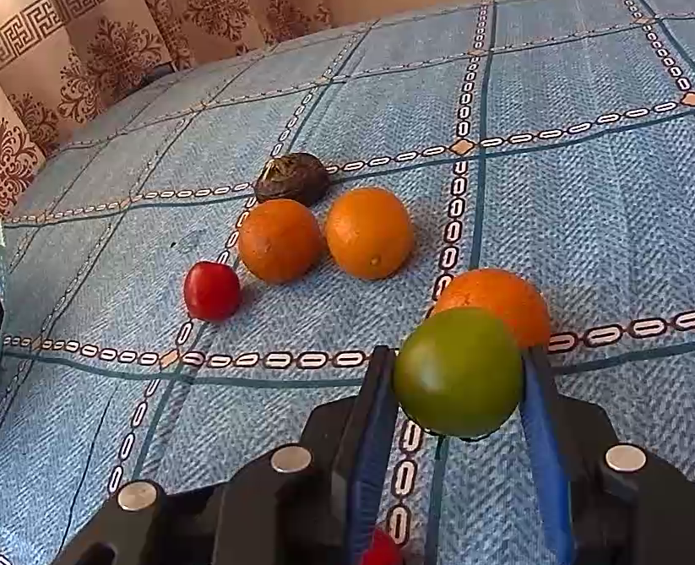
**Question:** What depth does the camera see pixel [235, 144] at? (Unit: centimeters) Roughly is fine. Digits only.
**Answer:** 37

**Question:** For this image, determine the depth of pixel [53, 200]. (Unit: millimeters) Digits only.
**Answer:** 436

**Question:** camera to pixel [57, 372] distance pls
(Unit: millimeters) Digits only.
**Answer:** 257

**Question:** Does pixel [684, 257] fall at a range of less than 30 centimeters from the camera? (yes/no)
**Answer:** Yes.

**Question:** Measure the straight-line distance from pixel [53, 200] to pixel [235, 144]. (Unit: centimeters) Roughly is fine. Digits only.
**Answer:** 21

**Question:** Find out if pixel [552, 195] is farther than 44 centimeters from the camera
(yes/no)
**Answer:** No.

